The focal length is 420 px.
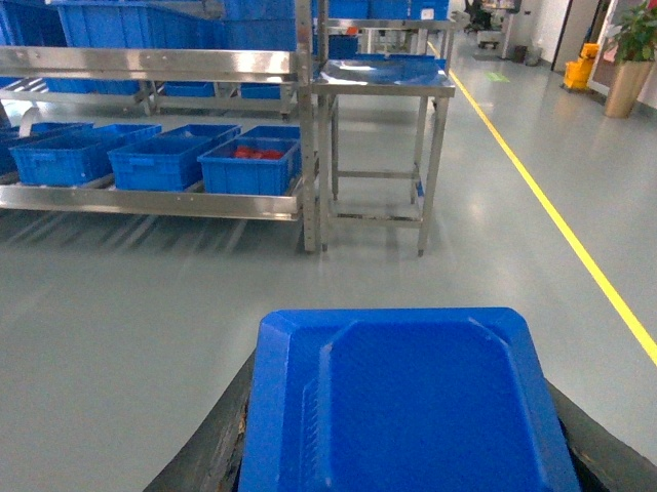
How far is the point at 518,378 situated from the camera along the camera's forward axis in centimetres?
6.6

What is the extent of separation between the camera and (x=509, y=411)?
6.3 centimetres

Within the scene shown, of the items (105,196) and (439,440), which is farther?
(105,196)

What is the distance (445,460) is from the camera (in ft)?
0.199

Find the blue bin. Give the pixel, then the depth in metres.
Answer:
[159, 161], 1.704 metres

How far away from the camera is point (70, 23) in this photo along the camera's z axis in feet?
4.748

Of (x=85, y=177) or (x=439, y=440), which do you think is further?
(x=85, y=177)

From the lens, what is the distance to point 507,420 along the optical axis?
62 mm

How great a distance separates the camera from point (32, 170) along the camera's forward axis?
69.77 inches

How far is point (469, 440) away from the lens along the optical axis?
6.1 centimetres

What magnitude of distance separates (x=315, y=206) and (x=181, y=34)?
2.971ft

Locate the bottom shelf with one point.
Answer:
(155, 200)

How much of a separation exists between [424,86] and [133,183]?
1.244m

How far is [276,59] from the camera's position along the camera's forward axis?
1405 millimetres

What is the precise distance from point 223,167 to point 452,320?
1692mm

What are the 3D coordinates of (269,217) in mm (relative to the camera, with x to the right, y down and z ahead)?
(-290, -164, 1728)

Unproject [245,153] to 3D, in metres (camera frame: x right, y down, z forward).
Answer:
(-0.453, -0.506, 2.011)

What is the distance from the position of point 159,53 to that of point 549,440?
5.493ft

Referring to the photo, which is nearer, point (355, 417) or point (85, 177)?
point (355, 417)
